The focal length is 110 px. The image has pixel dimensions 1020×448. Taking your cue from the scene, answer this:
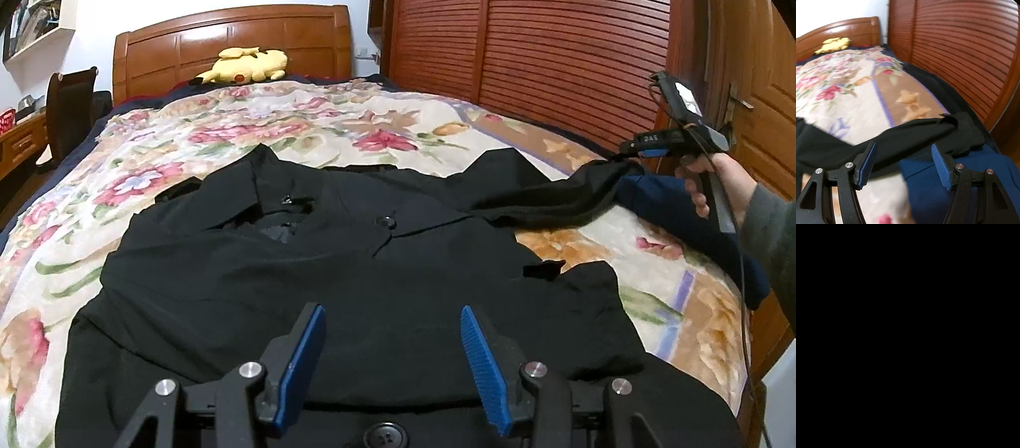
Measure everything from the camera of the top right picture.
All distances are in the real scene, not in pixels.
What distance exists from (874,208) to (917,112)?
0.249 m

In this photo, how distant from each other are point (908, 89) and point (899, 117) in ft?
0.387

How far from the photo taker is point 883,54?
3.032ft

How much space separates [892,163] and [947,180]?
13.7 centimetres

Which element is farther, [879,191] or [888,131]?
[888,131]

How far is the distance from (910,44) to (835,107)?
2.080 feet

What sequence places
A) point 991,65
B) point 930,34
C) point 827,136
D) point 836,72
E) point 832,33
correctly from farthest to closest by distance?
1. point 832,33
2. point 836,72
3. point 930,34
4. point 991,65
5. point 827,136

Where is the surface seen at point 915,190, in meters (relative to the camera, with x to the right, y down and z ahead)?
(0.011, 0.104, 0.120)

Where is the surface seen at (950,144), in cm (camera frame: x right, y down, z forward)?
(7.8, 5.8, 18.4)

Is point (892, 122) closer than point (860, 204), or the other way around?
point (860, 204)

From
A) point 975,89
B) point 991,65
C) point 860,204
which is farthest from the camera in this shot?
point 975,89

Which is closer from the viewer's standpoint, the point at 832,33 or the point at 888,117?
the point at 888,117

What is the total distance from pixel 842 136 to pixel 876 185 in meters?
0.160

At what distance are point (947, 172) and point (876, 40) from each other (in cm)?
173.3

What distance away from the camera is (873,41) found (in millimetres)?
1318

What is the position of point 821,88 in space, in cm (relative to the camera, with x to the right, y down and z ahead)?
(-45.6, -13.0, 44.4)

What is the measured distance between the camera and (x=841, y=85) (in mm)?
449

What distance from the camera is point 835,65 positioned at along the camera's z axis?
750 mm

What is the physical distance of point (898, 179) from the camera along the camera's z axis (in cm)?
18.1

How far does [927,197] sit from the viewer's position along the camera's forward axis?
10.8 cm

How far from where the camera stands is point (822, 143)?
0.171 m

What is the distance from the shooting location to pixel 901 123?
0.907 feet

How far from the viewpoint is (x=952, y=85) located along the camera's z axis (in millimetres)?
442
